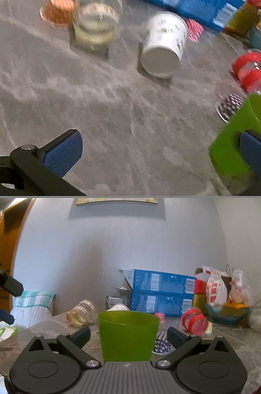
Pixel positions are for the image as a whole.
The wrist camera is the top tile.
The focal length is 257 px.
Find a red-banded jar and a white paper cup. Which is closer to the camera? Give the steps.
Red-banded jar: pixel (252, 67), depth ≈ 47.7 cm
White paper cup: pixel (164, 43), depth ≈ 32.3 cm
Comparison: 32.3 < 47.7
Closer to the camera: white paper cup
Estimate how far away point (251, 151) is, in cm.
12.5
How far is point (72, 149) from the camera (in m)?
0.121
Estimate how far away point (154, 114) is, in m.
0.289
